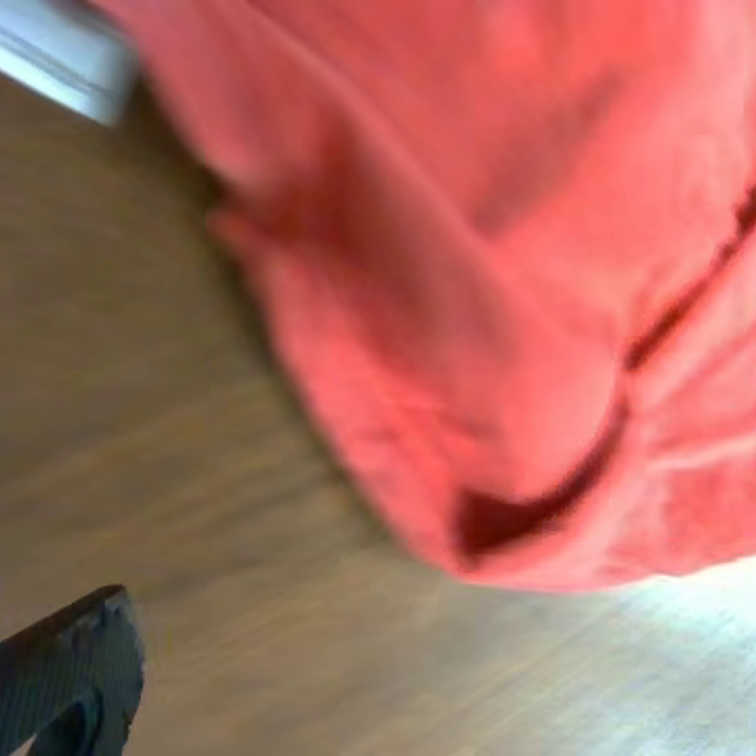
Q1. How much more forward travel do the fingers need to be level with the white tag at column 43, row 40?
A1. 9.7 centimetres

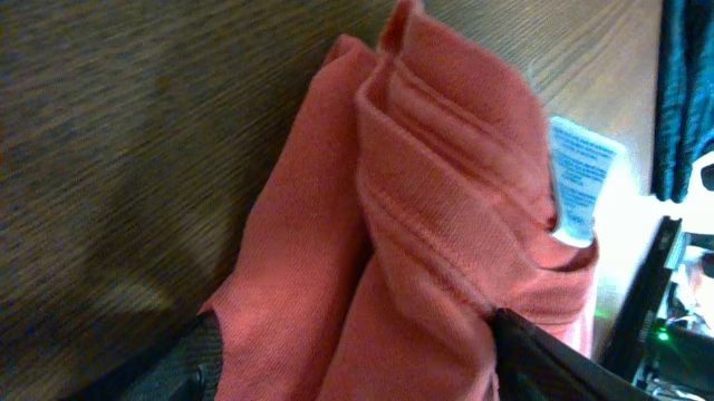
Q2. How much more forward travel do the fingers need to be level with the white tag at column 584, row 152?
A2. 3.9 centimetres

